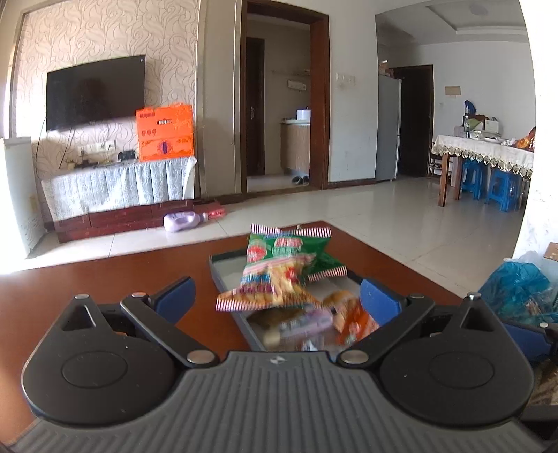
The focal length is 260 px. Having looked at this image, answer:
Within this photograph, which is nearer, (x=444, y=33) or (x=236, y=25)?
(x=236, y=25)

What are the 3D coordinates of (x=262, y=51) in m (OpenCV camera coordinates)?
(-0.237, -2.486, 3.306)

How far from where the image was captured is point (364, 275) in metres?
0.437

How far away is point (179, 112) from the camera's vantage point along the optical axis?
5.281 ft

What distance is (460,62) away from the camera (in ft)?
9.974

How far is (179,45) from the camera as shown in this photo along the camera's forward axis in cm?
179.8

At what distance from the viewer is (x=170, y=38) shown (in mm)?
1728

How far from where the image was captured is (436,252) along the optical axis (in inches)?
58.36

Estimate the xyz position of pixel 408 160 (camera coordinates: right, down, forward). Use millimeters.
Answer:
(2449, -1097, 4392)

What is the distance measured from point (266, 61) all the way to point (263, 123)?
0.977m

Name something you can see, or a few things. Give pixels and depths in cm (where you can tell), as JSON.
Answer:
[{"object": "purple bottle", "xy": [181, 221], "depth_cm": 177.7}, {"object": "green bag", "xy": [289, 247], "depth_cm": 30.2}, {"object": "blue plastic bag", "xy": [516, 292]}, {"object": "dark-rimmed tray", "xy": [216, 265], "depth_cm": 41.5}, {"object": "orange packet", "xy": [355, 320], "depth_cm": 25.3}, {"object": "red-brown table", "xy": [87, 285], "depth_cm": 36.5}]

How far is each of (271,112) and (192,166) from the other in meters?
2.351

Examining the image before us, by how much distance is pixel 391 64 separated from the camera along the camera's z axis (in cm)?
429.2

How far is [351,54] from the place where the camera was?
102.96 inches

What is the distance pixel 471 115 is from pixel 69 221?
5221 mm

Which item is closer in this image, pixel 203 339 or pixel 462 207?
pixel 203 339

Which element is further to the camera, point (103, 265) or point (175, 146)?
point (175, 146)

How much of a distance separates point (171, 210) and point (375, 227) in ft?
5.140
